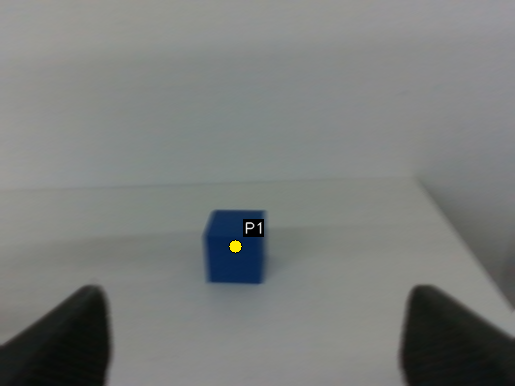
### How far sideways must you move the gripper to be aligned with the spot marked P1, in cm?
0.4 cm to the left

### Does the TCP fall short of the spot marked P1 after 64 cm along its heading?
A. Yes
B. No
B

